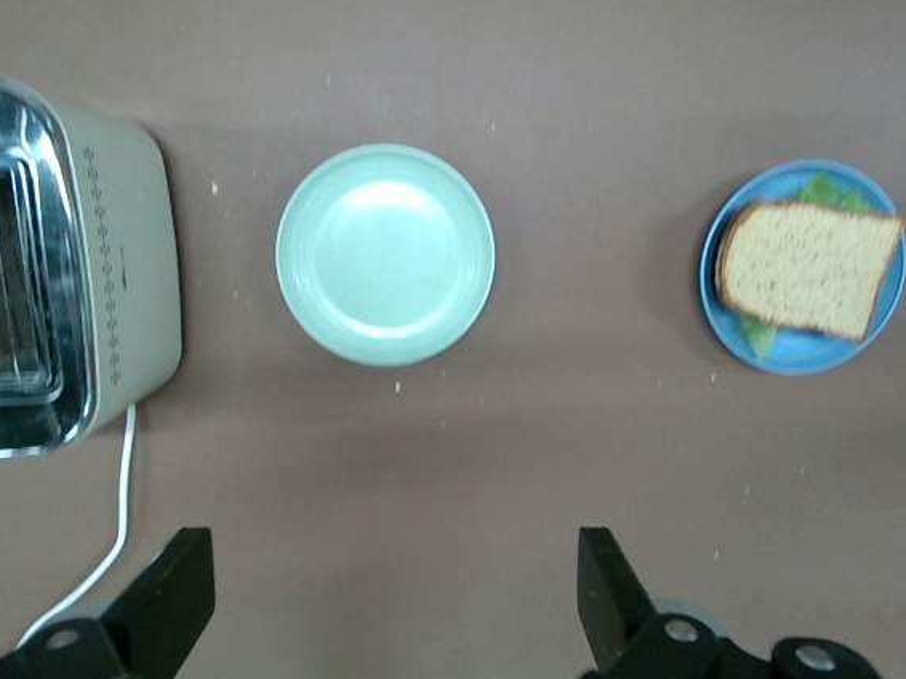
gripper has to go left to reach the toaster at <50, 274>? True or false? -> true
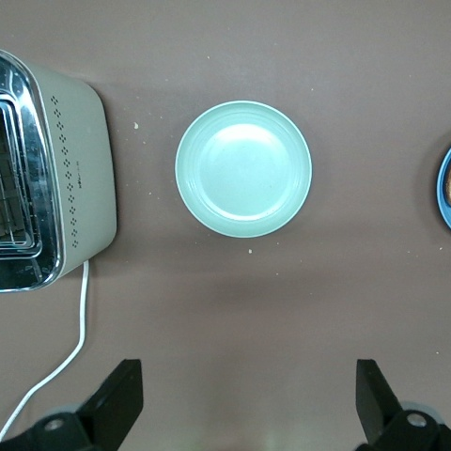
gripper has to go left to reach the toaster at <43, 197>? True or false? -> true
